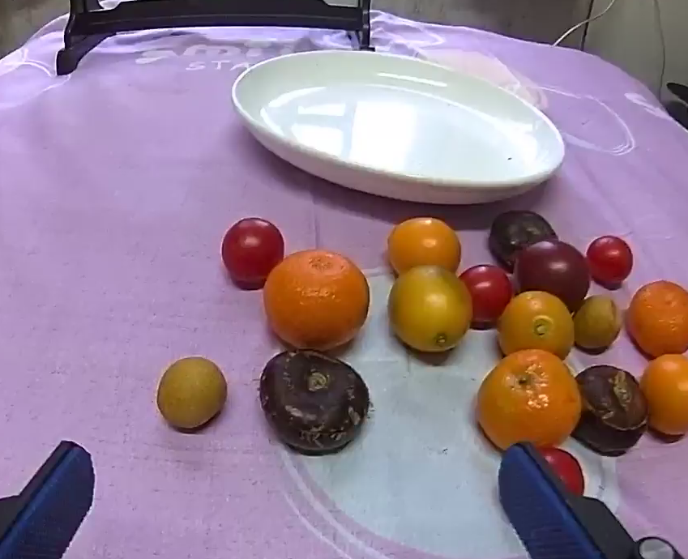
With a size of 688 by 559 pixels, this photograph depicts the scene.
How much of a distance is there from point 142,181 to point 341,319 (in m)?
0.18

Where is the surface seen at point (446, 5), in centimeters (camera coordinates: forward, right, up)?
(108.5, 26.7, 67.8)

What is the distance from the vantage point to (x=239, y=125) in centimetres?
37.2

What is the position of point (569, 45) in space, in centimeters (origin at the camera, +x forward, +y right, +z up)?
(110.6, 59.8, 61.1)

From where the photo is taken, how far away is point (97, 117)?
365 millimetres

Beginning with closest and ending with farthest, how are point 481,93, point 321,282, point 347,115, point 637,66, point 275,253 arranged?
point 321,282, point 275,253, point 347,115, point 481,93, point 637,66

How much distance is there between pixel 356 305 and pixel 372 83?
1.026 ft

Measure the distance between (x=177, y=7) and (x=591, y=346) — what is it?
1.827 feet

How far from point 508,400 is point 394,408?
4.8 centimetres

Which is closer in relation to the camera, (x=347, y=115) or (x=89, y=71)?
(x=347, y=115)

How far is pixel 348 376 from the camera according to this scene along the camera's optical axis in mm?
190

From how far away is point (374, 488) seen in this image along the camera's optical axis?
17.2cm

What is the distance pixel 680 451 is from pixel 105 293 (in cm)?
29.7

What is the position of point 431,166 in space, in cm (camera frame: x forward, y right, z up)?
(34.5, 6.3, 8.0)

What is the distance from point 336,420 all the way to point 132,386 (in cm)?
8.8

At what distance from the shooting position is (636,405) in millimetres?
189

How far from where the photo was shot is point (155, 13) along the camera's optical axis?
1.672ft

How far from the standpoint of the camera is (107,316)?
21.7 centimetres

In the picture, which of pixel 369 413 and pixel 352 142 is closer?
pixel 369 413

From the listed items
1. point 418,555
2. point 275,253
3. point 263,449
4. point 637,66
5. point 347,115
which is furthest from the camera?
point 637,66

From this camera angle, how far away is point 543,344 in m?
0.20

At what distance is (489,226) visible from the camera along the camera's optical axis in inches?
12.13

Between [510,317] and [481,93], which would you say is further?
[481,93]
